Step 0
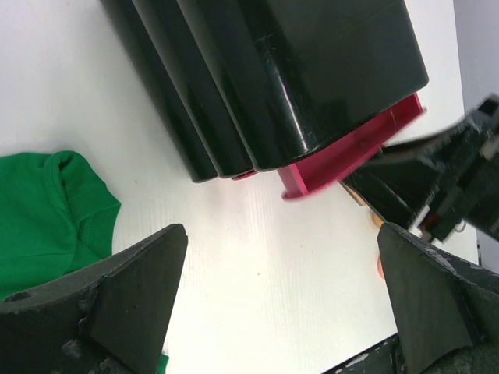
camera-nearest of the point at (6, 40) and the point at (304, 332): point at (6, 40)
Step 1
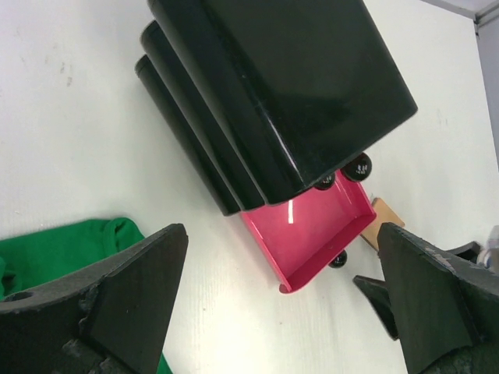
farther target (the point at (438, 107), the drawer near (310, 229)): point at (438, 107)
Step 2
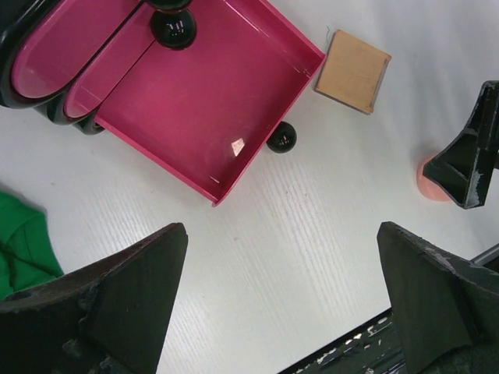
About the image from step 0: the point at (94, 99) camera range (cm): 31.6
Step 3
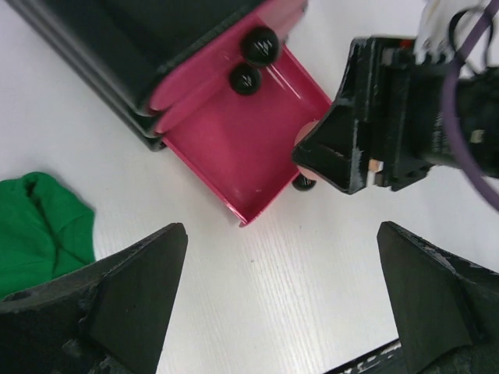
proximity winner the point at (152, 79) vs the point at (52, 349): point at (52, 349)
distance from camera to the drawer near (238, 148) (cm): 38.4
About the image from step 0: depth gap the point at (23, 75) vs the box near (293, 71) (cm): 8.9
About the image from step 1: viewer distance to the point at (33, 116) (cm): 35.8
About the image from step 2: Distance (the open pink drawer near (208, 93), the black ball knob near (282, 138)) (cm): 8.3
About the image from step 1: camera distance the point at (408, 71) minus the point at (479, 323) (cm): 51.9
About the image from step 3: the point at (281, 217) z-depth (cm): 39.3
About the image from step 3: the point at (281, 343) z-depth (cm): 37.6
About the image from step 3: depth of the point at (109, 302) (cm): 8.8
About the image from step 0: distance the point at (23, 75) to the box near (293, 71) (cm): 22.7
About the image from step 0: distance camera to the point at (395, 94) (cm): 24.8
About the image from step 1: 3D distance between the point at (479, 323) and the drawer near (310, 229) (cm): 38.6
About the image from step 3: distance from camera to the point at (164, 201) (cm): 36.9
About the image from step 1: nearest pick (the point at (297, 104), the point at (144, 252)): point at (144, 252)
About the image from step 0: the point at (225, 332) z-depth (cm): 36.7
